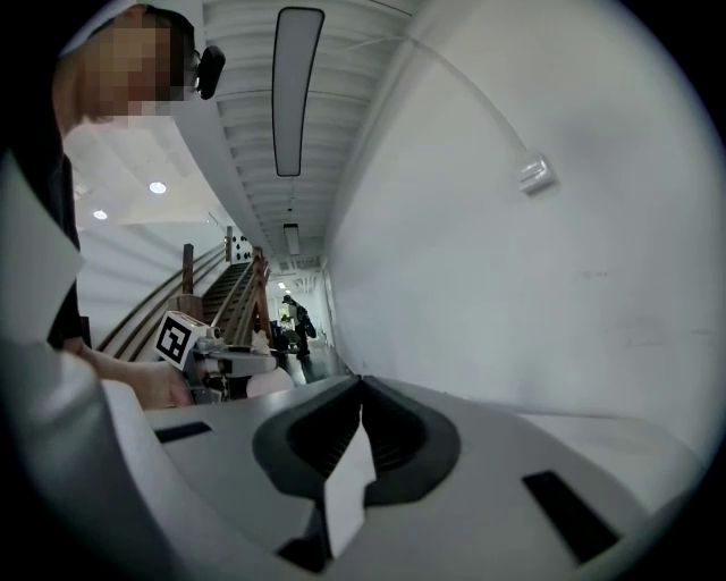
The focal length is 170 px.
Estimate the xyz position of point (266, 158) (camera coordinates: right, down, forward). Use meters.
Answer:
(-0.981, -1.304, 1.317)

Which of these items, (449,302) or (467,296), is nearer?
(467,296)

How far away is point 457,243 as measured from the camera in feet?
1.842

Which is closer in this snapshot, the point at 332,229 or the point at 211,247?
the point at 332,229

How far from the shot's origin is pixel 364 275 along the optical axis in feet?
4.903

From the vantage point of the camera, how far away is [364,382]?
0.324 ft

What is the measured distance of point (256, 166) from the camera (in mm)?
1372

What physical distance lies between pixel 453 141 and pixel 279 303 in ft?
16.951

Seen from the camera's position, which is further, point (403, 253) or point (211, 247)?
point (211, 247)

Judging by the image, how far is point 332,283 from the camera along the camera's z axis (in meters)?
3.006

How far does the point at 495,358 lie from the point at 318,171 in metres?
2.208

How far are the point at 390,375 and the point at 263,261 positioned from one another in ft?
9.562

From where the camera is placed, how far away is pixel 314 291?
4.974 meters

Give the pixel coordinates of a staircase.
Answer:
(227,297)

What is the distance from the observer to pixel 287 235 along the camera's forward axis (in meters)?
2.390

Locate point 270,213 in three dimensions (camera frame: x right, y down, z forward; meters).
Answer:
(-1.427, -1.145, 2.283)

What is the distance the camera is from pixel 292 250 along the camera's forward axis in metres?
3.026

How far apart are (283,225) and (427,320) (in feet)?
9.315
